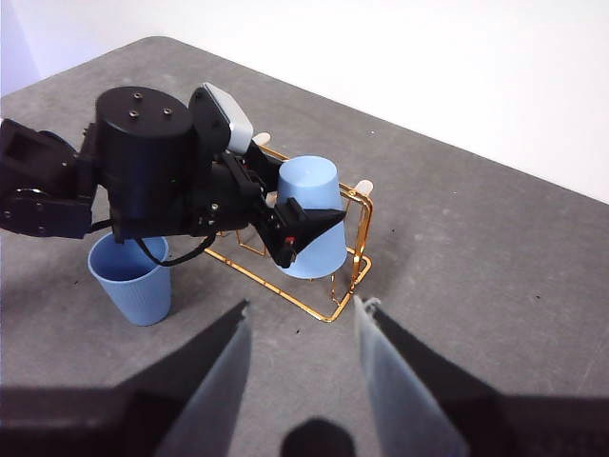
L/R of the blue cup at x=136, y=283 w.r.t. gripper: left
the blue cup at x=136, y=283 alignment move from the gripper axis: left 0.186 m, then down 0.148 m
